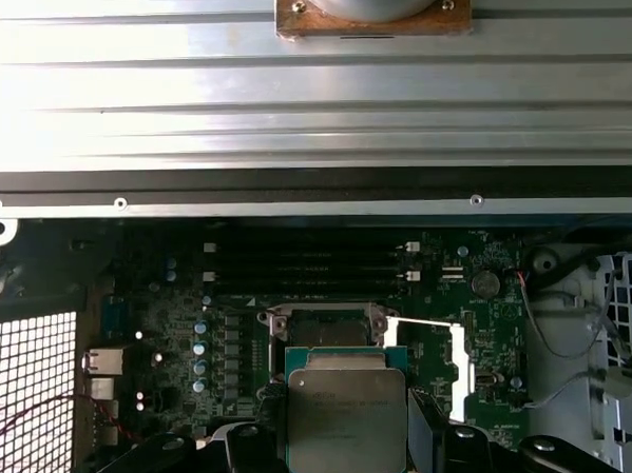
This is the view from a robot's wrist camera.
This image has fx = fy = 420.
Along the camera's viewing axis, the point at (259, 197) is 16.2 centimetres out.
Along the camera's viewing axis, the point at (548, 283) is 31.3 centimetres out.
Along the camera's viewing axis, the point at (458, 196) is 15.9 centimetres out.
